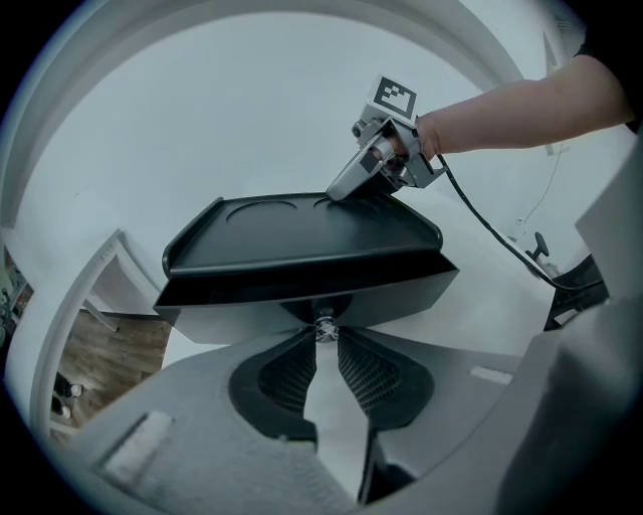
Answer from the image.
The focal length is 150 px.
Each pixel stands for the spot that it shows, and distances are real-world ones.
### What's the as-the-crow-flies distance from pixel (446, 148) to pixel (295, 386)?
I get 12.2 inches.

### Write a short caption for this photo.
A hand-held gripper reaches toward a black item in a fisheye view.

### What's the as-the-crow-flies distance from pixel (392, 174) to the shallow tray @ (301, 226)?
Just about 6.0 inches.

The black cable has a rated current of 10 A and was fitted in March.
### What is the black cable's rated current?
The black cable is rated at 10 A.

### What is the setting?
It is an indoor space with white surfaces and a wood-look floor partly visible at the left.

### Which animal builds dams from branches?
The beaver

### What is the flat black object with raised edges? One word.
Tray

